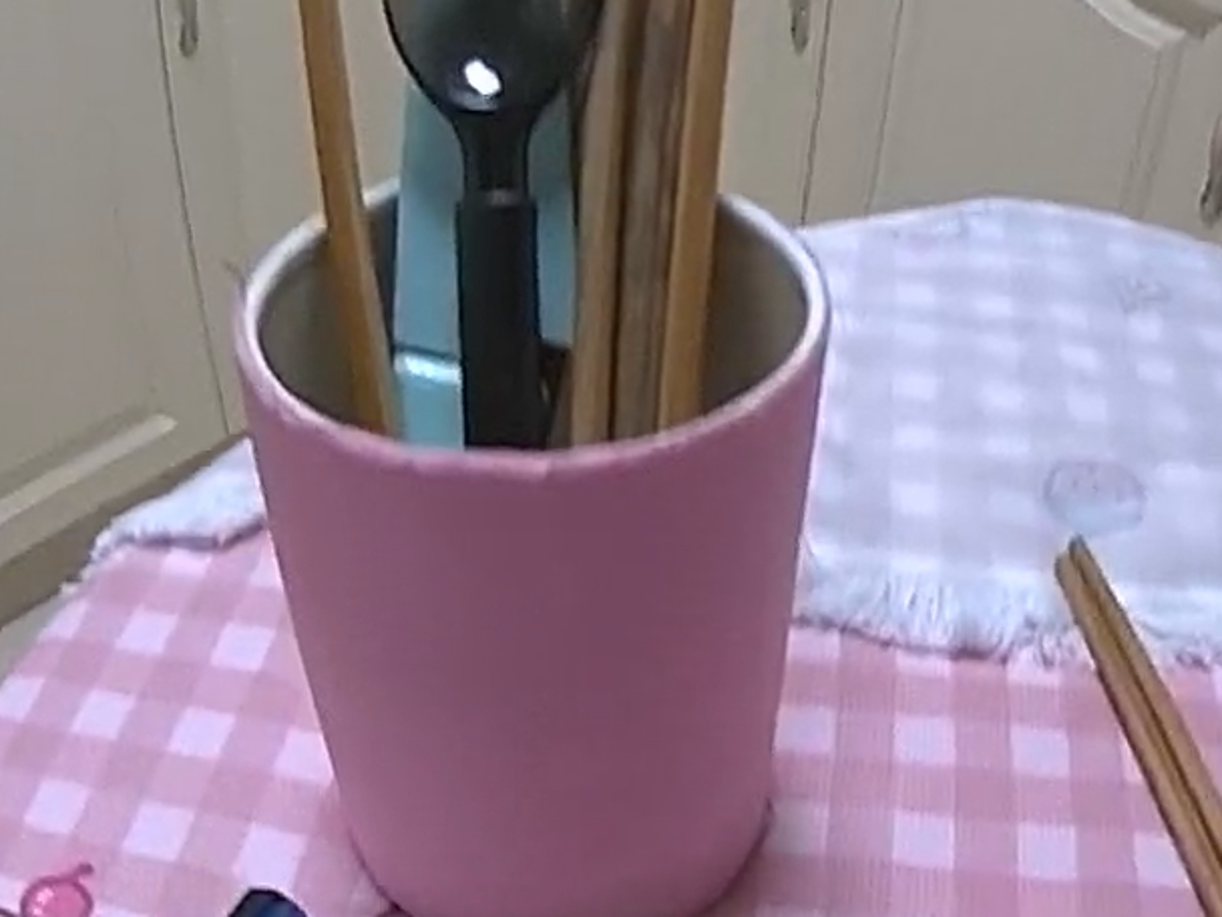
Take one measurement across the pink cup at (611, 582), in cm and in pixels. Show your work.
Actual span ~ 7.1 cm
Endpoints: (287, 598), (795, 573)
Span in the image = sqrt((795 - 287)**2 + (598 - 573)**2) = 509 px
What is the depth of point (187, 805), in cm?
21.6
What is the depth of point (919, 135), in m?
1.01
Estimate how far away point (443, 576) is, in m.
0.14
